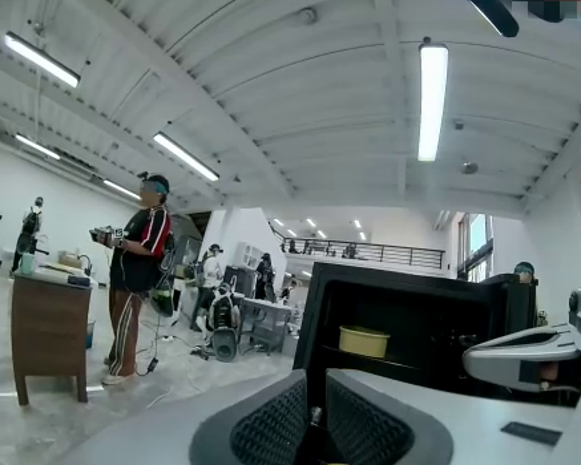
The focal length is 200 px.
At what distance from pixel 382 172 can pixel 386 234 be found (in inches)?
121.83

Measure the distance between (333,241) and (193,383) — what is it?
428.0 cm

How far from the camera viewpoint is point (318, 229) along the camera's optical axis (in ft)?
16.810

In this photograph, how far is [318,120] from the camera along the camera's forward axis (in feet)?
6.925

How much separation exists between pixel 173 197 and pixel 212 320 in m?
3.702

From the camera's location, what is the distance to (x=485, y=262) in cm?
335.9

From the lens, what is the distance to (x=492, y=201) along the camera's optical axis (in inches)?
79.11

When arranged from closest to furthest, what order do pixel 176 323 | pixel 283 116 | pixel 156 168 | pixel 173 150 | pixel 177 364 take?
1. pixel 177 364
2. pixel 283 116
3. pixel 173 150
4. pixel 176 323
5. pixel 156 168

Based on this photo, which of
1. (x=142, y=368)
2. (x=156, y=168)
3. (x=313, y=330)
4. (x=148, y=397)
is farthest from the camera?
(x=156, y=168)

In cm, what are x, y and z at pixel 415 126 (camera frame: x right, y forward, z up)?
(119.2, 172.2, 111.5)

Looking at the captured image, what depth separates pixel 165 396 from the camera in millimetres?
1092

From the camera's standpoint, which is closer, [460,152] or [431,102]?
[431,102]

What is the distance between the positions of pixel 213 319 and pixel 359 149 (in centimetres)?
276.9

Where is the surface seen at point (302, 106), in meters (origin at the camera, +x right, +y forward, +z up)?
(0.095, 2.007, 1.323)

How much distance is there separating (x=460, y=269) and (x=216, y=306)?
6.585 metres

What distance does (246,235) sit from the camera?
178.35 inches

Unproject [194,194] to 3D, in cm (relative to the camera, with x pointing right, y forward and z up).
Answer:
(-215.9, 447.9, 89.9)

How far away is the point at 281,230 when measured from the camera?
5.207 m

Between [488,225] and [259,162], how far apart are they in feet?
16.311

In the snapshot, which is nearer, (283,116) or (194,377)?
(194,377)

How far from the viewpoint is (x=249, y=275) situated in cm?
400.8

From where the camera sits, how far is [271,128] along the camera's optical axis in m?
2.383

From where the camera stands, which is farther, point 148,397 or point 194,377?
point 194,377
